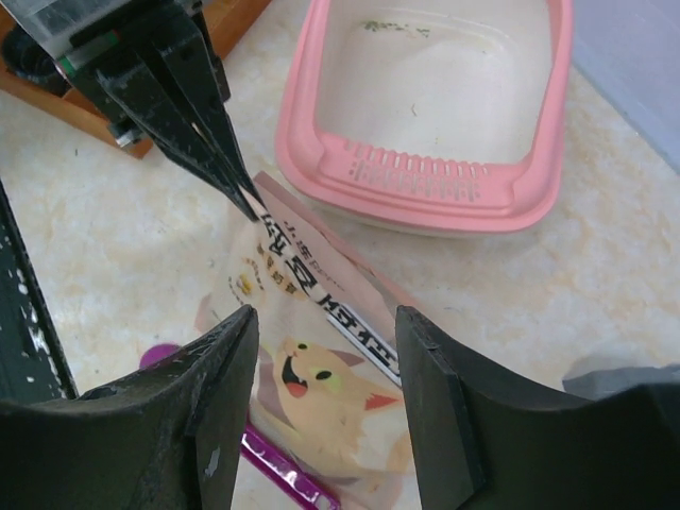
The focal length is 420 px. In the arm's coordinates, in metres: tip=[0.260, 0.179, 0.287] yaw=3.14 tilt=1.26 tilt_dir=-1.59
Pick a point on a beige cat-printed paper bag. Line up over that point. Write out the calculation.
Beige cat-printed paper bag: pixel (326, 401)
Spot straight below the gripper: (320, 367)
Gap right in the image ≈ 0.005 m
Gap up in the image ≈ -0.021 m
Image right, in the arm's axes = (cos(yaw), sin(yaw)) = (cos(3.14), sin(3.14)) = (-1.000, 0.002)
Image up, in the arm's axes = (-sin(yaw), cos(yaw)) = (-0.002, -1.000)
Move = gap right × image right + gap up × image up = 0.005 × (-1.000, 0.002) + (-0.021) × (-0.002, -1.000) = (-0.005, 0.021) m
Goal = tip + move = (0.260, 0.179) + (-0.005, 0.021) = (0.255, 0.200) m
Distance to move = √((-0.005)² + 0.021²) = 0.022 m
Lined up before the move (within 0.02 m)? 0.022 ≥ 0.02, so no
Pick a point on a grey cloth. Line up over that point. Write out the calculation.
Grey cloth: pixel (598, 385)
Spot straight below the gripper: (320, 367)
Gap right in the image ≈ 0.253 m
Gap up in the image ≈ -0.005 m
Image right, in the arm's axes = (cos(yaw), sin(yaw)) = (cos(3.14), sin(3.14)) = (-1.000, 0.002)
Image up, in the arm's axes = (-sin(yaw), cos(yaw)) = (-0.002, -1.000)
Move = gap right × image right + gap up × image up = 0.253 × (-1.000, 0.002) + (-0.005) × (-0.002, -1.000) = (-0.253, 0.006) m
Goal = tip + move = (0.260, 0.179) + (-0.253, 0.006) = (0.007, 0.185) m
Distance to move = √((-0.253)² + 0.006²) = 0.253 m
Lined up before the move (within 0.02 m)? 0.253 ≥ 0.02, so no
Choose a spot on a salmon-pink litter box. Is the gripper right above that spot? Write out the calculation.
Salmon-pink litter box: pixel (421, 122)
Spot straight below the gripper: (320, 367)
Gap right in the image ≈ 0.121 m
Gap up in the image ≈ 0.306 m
Image right, in the arm's axes = (cos(yaw), sin(yaw)) = (cos(3.14), sin(3.14)) = (-1.000, 0.002)
Image up, in the arm's axes = (-sin(yaw), cos(yaw)) = (-0.002, -1.000)
Move = gap right × image right + gap up × image up = 0.121 × (-1.000, 0.002) + 0.306 × (-0.002, -1.000) = (-0.122, -0.306) m
Goal = tip + move = (0.260, 0.179) + (-0.122, -0.306) = (0.138, -0.127) m
Distance to move = √((-0.122)² + (-0.306)²) = 0.329 m
Lined up (within 0.02 m)? 0.329 ≥ 0.02, so no
